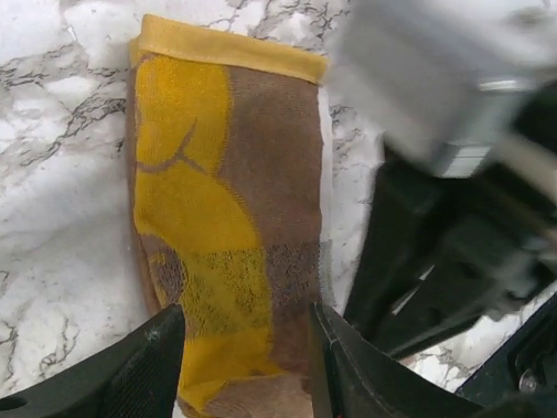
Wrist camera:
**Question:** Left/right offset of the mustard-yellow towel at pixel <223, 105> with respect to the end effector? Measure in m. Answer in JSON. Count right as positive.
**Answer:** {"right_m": -0.016}

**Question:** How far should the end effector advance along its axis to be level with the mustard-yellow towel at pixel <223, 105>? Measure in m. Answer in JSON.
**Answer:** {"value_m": 0.148}

